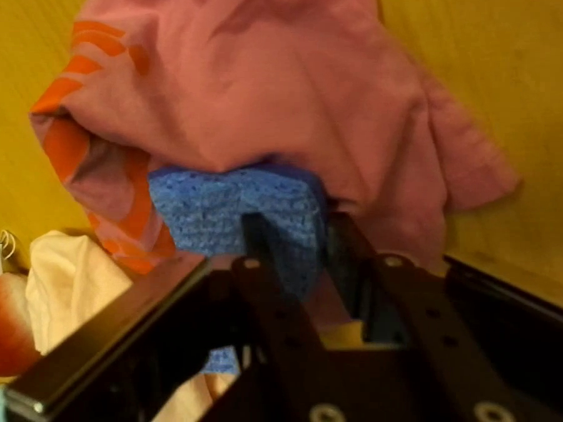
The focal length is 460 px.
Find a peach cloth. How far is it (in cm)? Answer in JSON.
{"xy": [237, 69], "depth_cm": 17.3}
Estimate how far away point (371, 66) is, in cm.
17.3
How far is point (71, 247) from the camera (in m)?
0.273
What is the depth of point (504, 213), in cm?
20.0
